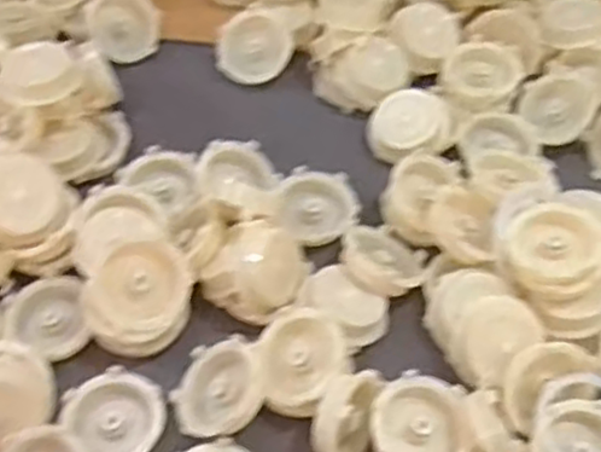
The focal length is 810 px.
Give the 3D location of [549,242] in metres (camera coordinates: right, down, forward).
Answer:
(0.154, 0.010, 0.501)

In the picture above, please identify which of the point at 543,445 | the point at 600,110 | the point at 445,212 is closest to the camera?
the point at 543,445

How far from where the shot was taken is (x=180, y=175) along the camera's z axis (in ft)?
1.937

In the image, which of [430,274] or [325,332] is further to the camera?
[430,274]

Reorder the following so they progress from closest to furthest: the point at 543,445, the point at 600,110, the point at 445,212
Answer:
the point at 543,445, the point at 445,212, the point at 600,110

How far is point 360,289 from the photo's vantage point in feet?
1.669

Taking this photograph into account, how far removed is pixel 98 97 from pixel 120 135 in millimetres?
32

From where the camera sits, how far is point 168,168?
1.938ft

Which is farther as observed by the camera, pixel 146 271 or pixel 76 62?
pixel 76 62

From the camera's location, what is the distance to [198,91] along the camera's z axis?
2.147ft

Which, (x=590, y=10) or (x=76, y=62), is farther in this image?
(x=590, y=10)

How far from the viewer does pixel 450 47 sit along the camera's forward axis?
2.108 ft

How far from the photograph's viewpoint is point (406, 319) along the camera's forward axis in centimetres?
52.3

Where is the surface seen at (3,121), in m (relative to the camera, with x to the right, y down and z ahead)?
(-0.208, -0.073, 0.573)

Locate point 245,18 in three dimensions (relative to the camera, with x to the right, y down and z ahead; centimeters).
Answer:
(-4.3, -16.3, 65.1)

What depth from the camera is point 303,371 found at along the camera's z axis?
1.549 feet

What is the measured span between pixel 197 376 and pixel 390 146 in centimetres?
23.2

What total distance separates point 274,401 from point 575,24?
0.390 m

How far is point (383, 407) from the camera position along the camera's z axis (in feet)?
1.499

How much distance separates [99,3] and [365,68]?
8.55 inches

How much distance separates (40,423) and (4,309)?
0.090 m

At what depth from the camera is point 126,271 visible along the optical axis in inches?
19.11

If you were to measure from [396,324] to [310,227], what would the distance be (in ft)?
0.304
